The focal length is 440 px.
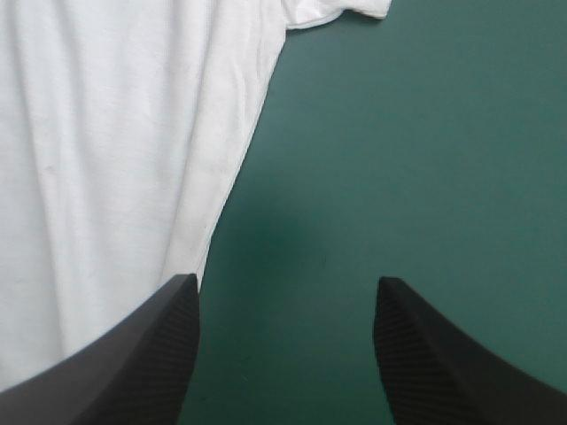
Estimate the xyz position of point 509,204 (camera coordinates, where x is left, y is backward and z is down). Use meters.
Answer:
(-0.138, -0.268, 0.008)

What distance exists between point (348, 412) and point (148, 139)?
0.637ft

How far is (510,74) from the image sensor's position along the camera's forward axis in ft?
0.88

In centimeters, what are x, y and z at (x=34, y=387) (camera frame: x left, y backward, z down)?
(3.8, -6.8, 3.0)

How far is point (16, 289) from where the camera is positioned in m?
0.24

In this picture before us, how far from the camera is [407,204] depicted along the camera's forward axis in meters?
0.26

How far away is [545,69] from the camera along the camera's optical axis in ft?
0.89

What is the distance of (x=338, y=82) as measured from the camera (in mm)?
261

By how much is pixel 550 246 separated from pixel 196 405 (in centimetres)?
23.0

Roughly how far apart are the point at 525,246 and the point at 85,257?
25.8 cm

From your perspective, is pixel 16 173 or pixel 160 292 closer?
pixel 160 292

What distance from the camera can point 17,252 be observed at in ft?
0.79

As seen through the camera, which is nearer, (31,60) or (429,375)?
(429,375)

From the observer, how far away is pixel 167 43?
0.25 m

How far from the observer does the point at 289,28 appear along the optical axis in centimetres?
25.8

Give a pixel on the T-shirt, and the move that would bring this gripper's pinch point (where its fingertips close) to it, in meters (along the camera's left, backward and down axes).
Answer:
[116,160], offset (0.095, -0.126, -0.050)

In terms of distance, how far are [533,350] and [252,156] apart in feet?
0.67

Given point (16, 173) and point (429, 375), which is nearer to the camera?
point (429, 375)
